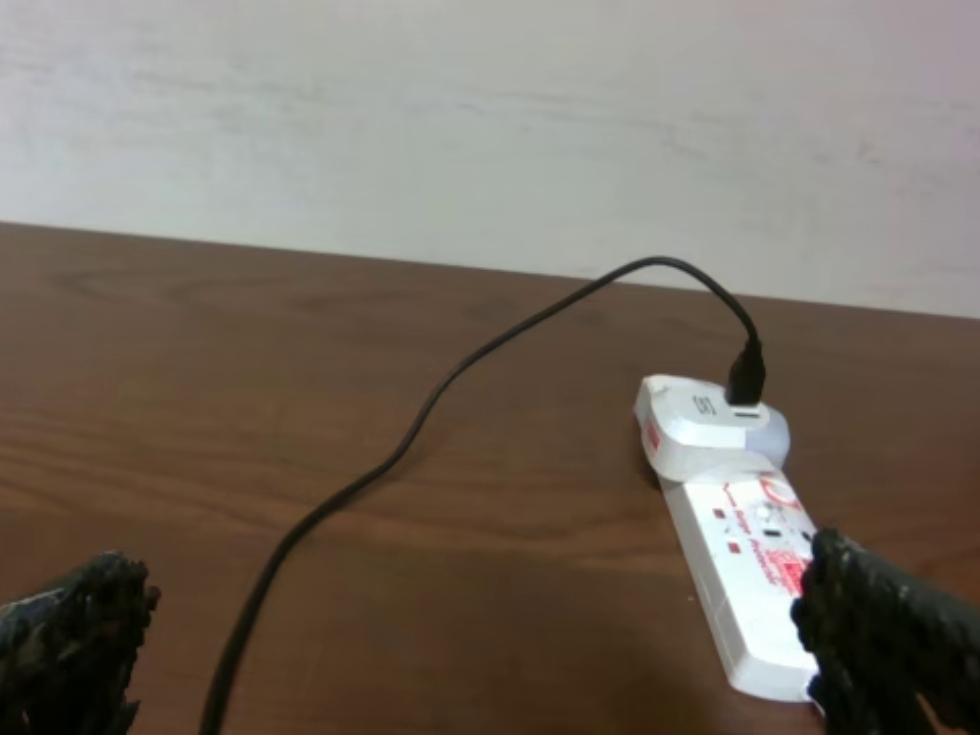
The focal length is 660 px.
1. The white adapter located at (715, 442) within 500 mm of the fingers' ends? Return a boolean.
true
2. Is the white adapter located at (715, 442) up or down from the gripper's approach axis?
down
